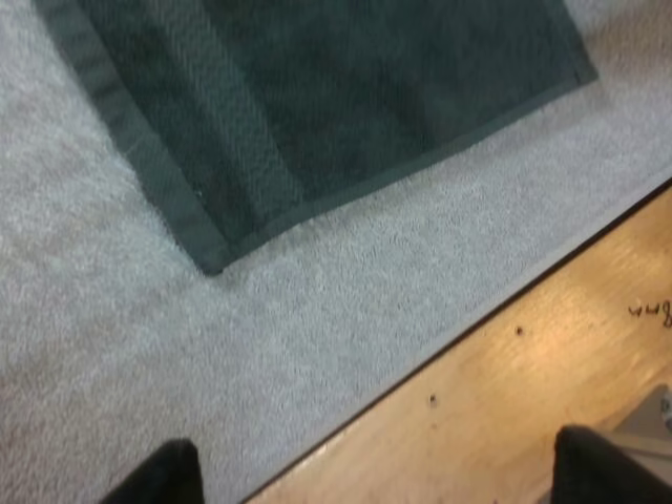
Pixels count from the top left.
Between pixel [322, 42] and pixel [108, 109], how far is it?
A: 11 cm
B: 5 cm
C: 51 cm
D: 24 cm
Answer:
A
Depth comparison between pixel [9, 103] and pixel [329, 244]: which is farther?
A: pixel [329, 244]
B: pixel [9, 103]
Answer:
A
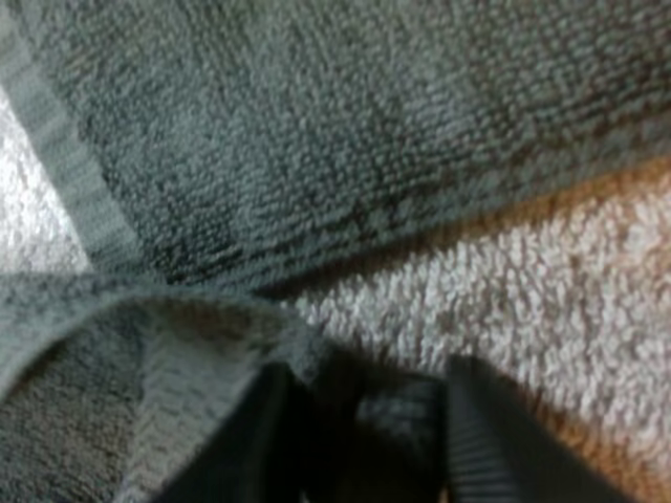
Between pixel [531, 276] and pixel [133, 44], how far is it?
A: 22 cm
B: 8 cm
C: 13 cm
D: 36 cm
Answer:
B
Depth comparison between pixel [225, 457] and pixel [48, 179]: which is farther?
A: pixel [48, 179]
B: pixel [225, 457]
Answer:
A
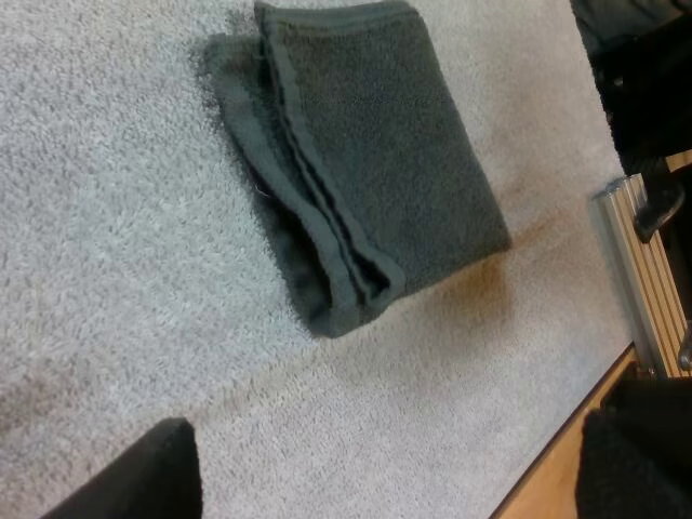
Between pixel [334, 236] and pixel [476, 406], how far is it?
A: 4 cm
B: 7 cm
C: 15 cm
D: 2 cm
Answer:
C
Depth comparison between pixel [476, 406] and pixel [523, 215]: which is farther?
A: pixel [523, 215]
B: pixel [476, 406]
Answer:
A
